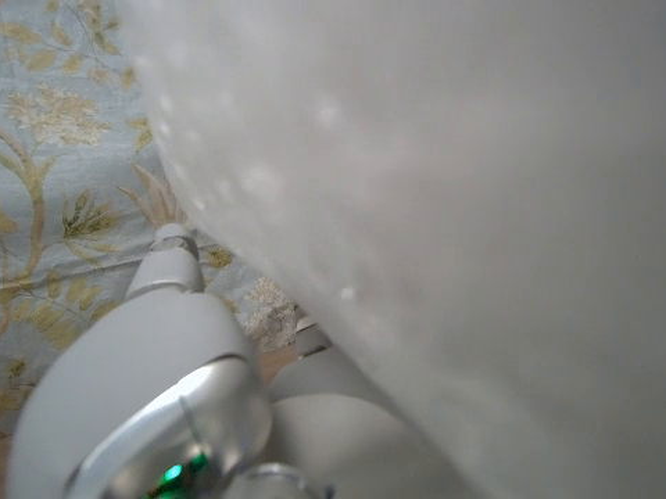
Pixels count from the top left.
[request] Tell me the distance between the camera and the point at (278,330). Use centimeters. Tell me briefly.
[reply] Roughly 47.2 centimeters.
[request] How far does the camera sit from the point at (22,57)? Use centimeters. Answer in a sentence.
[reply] It's roughly 34.9 centimeters from the lens.
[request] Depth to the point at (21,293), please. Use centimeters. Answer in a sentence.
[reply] It's about 32.4 centimeters away.
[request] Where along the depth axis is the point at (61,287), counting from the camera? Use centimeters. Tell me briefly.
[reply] Somewhere near 34.2 centimeters.
